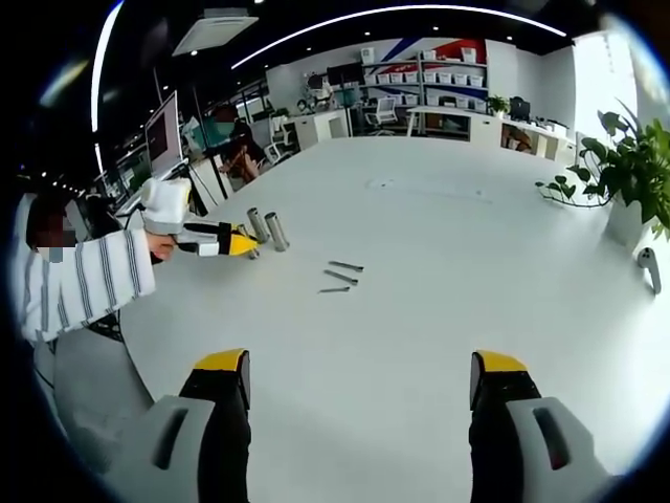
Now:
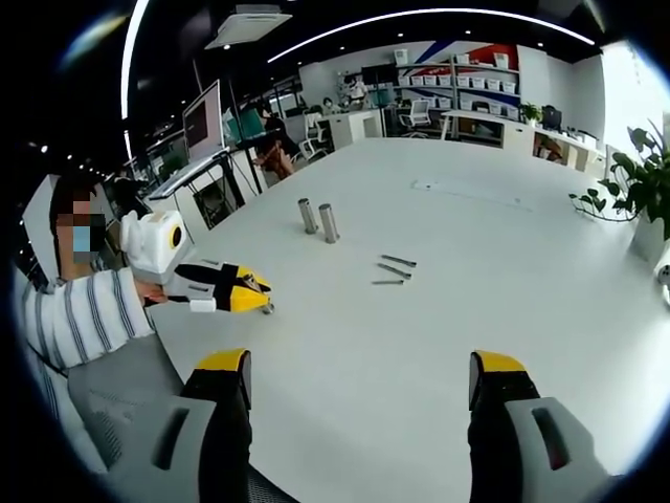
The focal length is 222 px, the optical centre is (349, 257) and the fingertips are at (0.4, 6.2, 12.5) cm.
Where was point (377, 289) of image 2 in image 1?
[323, 298]
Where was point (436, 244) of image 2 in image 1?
[389, 244]
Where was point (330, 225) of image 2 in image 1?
[278, 234]
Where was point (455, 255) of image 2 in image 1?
[408, 255]
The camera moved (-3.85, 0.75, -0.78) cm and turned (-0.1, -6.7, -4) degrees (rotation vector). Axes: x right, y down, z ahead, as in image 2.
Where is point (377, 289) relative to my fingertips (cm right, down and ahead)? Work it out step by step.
Match in image 1: (323, 298)
Lens distortion: small
Without the rotation = (323, 298) rotated by (0.1, 6.7, 4) degrees = (346, 296)
Shift in x = 346 - 377 = -31 px
Pixels from centre = 346 - 349 = -3 px
Depth = (focal length · move right - pixels from centre · move ahead) / shift = (222 · (-3.85) - (-3) · (-0.78)) / (-31) = (-854.7 - 2.34) / (-31) = -857.04 / (-31) = 27.6 cm
Right of the camera ≈ 3.6 cm
Down from the camera ≈ 4.1 cm
From the fingertips = (right, down, depth) - fingertips = (3.6, 4.1, 27.6) - (0.4, 6.2, 12.5) = (3.2, -2.1, 15.1) cm
Would the fingertips close on that exact spot? no
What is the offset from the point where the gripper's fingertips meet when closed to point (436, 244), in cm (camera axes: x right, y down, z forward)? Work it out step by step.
Match in image 1: (389, 244)
Lens distortion: too large to triangulate
Depth by eye ≈ 32.4 cm
Right of the camera ≈ 13.3 cm
Down from the camera ≈ -1.9 cm
From the fingertips = (right, down, depth) - fingertips = (13.3, -1.9, 32.4) - (0.4, 6.2, 12.5) = (12.9, -8.1, 19.9) cm
Would the fingertips close on that exact spot? no
